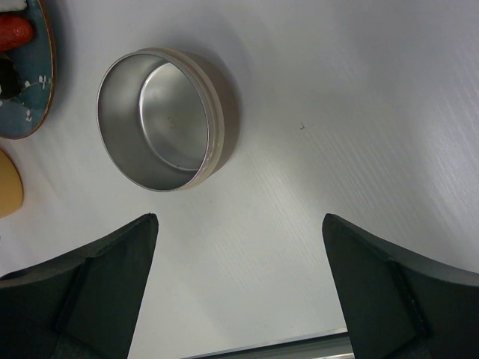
What is the depth gap between the gripper fingertips and the round teal ceramic plate located at (24, 112), along the approach direction only?
A. 0.203 metres
B. 0.099 metres
C. 0.416 metres
D. 0.853 metres

A. 0.203 metres

What's the sideways correction so the jaws line up with the round teal ceramic plate located at (24, 112)?
A. left: 0.254 metres
B. right: 0.254 metres

A. left: 0.254 metres

